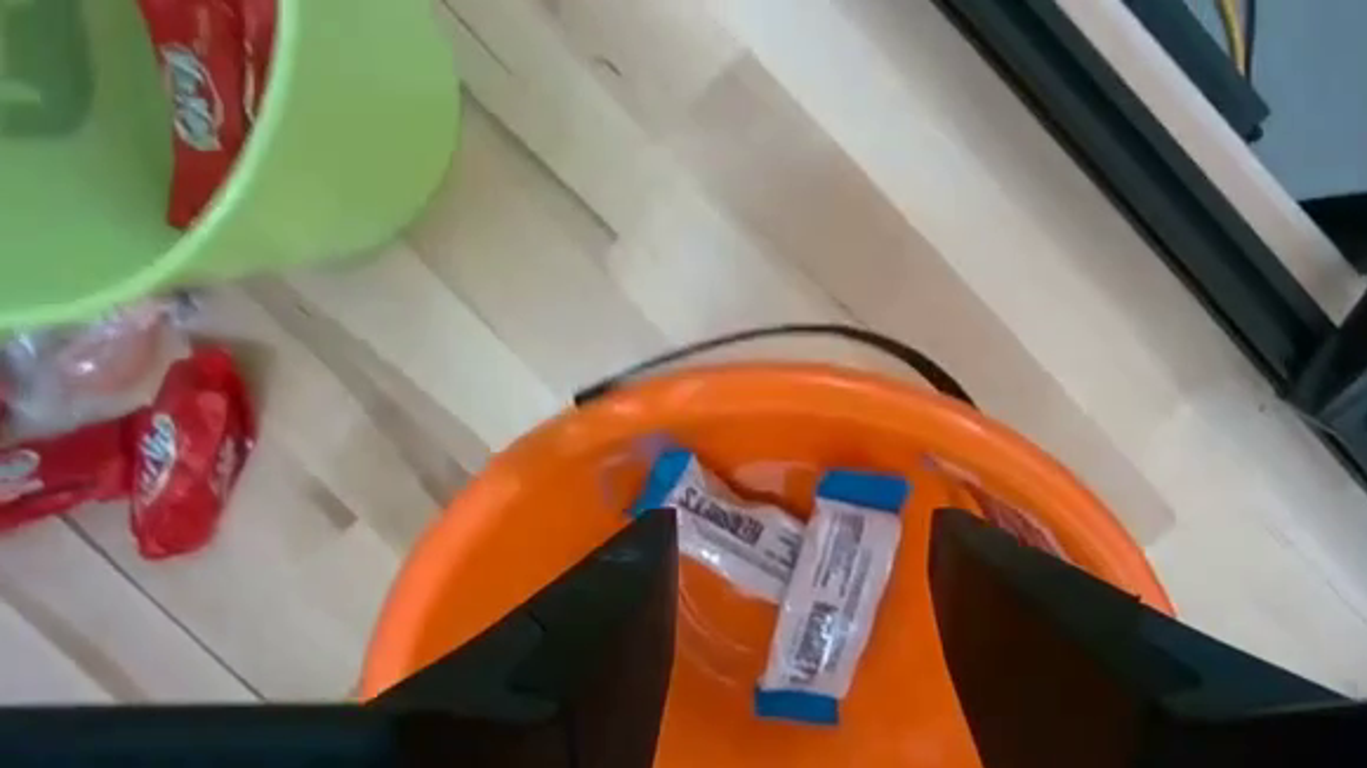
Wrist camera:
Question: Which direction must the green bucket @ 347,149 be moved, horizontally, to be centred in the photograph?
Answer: right

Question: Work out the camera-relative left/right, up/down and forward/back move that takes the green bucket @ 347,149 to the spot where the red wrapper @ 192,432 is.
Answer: left by 9.9 cm / down by 7.0 cm / forward by 8.3 cm

